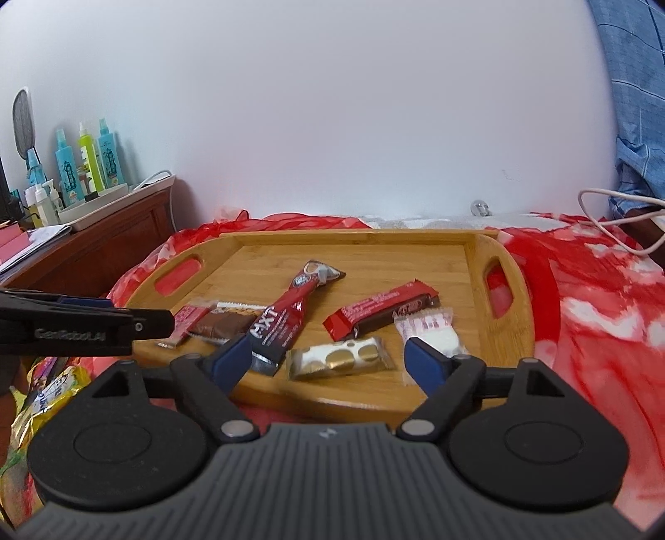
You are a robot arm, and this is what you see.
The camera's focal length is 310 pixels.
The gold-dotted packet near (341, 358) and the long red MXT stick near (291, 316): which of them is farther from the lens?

The long red MXT stick.

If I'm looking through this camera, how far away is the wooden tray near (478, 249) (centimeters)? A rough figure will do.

29 cm.

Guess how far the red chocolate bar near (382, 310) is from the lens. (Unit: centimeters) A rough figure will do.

22 cm.

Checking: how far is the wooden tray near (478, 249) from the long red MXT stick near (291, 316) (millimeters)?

198 mm.

